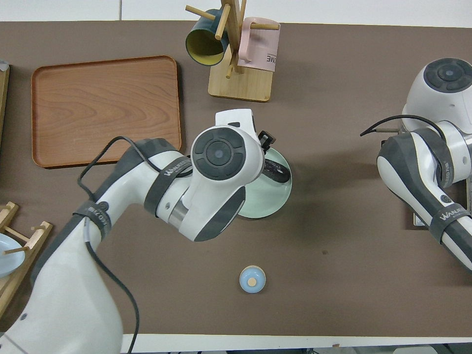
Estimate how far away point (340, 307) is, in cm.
82.1
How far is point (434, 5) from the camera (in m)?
0.891
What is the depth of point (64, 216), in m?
0.843
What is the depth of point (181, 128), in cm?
85.1
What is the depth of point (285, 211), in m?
0.844
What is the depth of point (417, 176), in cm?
47.9
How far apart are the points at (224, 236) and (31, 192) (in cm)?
49.5
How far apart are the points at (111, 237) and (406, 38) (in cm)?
91.4
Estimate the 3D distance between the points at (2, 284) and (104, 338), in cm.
61.6
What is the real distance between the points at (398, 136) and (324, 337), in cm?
54.4
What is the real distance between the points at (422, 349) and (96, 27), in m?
1.201
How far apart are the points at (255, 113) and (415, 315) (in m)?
0.638
